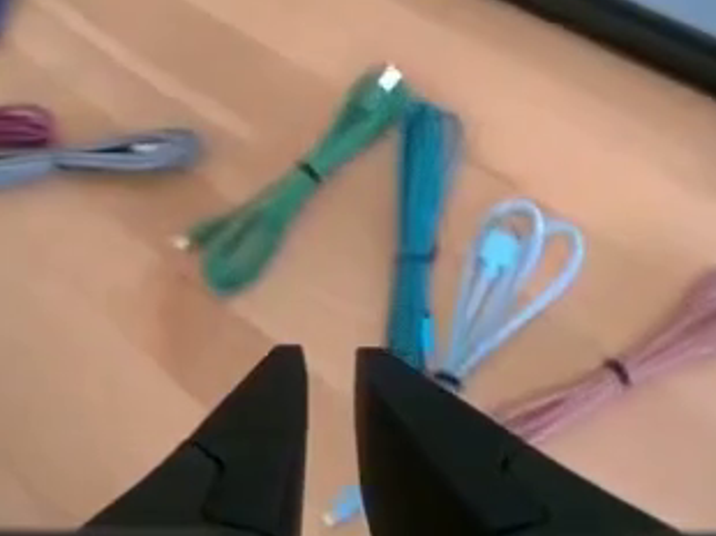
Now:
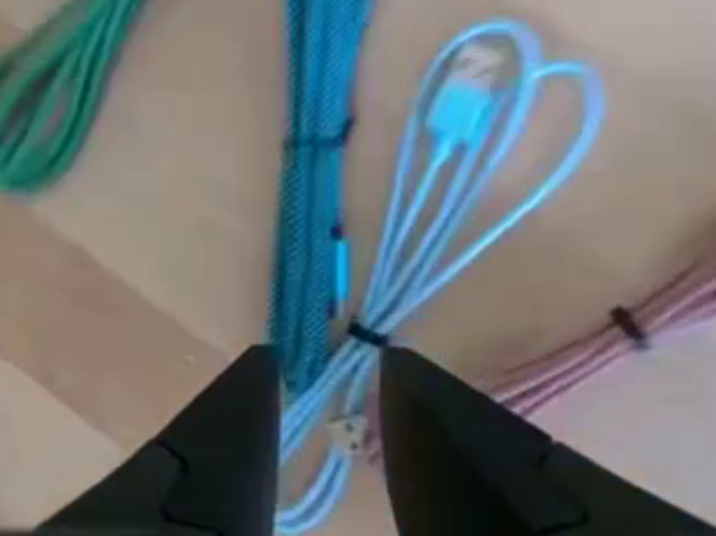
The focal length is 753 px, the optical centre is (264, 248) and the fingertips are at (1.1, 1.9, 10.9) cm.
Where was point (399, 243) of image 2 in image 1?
[465, 321]
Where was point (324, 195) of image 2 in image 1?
[418, 289]
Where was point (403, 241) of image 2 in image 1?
[467, 320]
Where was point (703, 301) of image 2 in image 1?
[661, 353]
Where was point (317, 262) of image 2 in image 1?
[414, 327]
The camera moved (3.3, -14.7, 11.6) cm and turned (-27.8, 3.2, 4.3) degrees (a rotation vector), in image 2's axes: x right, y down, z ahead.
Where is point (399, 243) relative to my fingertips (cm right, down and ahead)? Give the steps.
Match in image 1: (465, 321)
Lens distortion: small
Without the rotation = (465, 321) rotated by (27.8, -3.2, -4.3) degrees = (425, -74)
Disparity in y = -74 - 243 = -317 px
Pixels from centre = -74 - 248 = -322 px
Depth = (focal length · move down - pixels from centre · move ahead) / disparity = (753 · (-14.7) - (-322) · 11.6) / (-317) = (-11069.1 - (-3735.2)) / (-317) = -7333.9 / (-317) = 23.1 cm
Right of the camera = (x - centre x) · depth / focal length = (399 - 264) · 23.1 / 753 = 4.1 cm
Down from the camera = (y - centre y) · depth / focal length = (243 - 248) · 23.1 / 753 = -0.2 cm
From the fingertips = (right, down, depth) - fingertips = (4.1, -0.2, 23.1) - (1.1, 1.9, 10.9) = (3.0, -2.1, 12.2) cm
Between the fingers? no
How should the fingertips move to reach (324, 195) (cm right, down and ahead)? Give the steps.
Match in image 1: (418, 289)
Lens distortion: small
Without the rotation = (418, 289) rotated by (27.8, -3.2, -4.3) degrees = (375, -108)
Disparity in y = -108 - 195 = -303 px
Pixels from centre = -108 - 248 = -356 px
Depth = (focal length · move down - pixels from centre · move ahead) / disparity = (753 · (-14.7) - (-356) · 11.6) / (-303) = (-11069.1 - (-4129.6)) / (-303) = -6939.5 / (-303) = 22.9 cm
Right of the camera = (x - centre x) · depth / focal length = (324 - 264) · 22.9 / 753 = 1.8 cm
Down from the camera = (y - centre y) · depth / focal length = (195 - 248) · 22.9 / 753 = -1.6 cm
From the fingertips = (right, down, depth) - fingertips = (1.8, -1.6, 22.9) - (1.1, 1.9, 10.9) = (0.7, -3.5, 12.0) cm
Between the fingers? no
